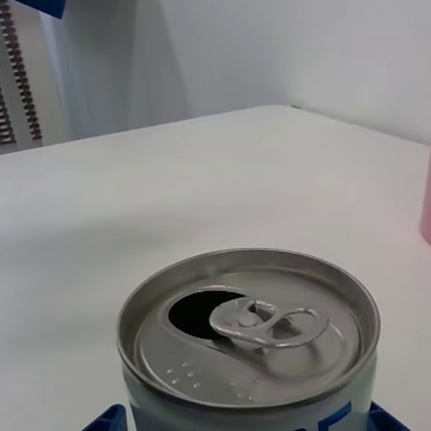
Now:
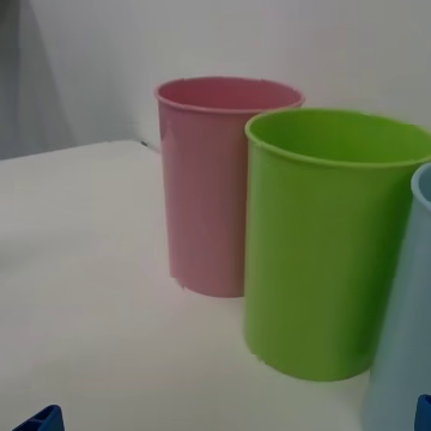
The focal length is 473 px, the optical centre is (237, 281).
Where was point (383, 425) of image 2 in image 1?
out of view
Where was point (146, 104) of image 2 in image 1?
[308, 55]
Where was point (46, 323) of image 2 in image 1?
hidden
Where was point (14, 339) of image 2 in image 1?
hidden
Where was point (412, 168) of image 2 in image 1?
out of view
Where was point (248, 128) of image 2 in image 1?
out of view
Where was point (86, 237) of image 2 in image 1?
[281, 204]
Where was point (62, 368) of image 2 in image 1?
hidden
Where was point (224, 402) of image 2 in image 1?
out of view
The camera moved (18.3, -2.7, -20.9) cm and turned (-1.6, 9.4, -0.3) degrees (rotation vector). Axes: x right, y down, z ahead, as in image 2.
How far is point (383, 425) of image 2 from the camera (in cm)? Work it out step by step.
Same point in image 1: out of view, so can't triangulate
Depth by eye: about 37.0 cm
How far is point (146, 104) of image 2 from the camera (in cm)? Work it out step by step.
Same point in image 1: (308, 55)
Lens distortion: small
Corrected for the turn = (308, 55) rotated by (1.6, -9.4, 0.3) degrees = (232, 41)
Parallax in x = 232 - 146 = 86 px
Pixels from centre = 232 - 237 = -5 px
Depth = (focal length * move right - pixels from centre * move ahead) / parallax = (473 * 18.3 - (-5) * (-20.9)) / 86 = (8655.9 - 104.5) / 86 = 8551.4 / 86 = 99.4 cm
